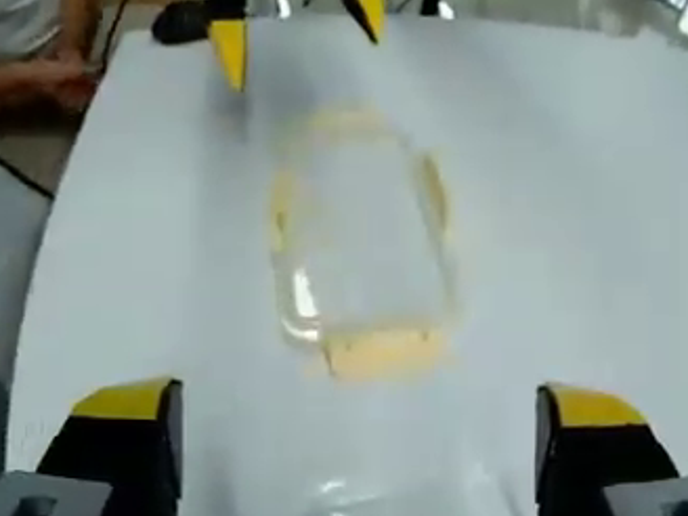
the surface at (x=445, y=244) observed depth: 0.28 meters.
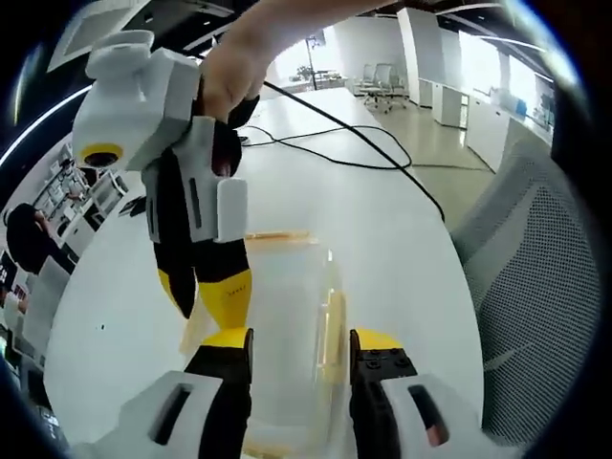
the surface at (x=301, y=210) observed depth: 0.31 meters.
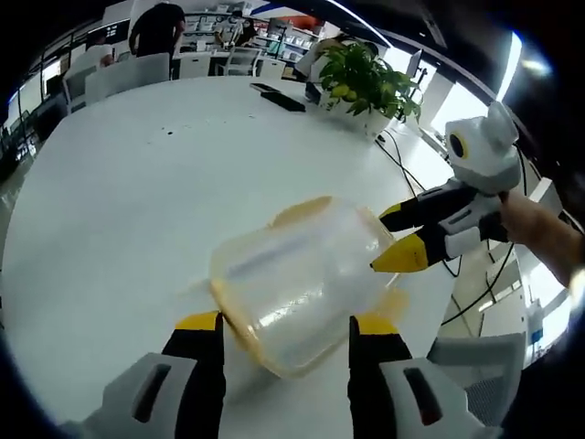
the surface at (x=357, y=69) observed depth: 0.42 meters.
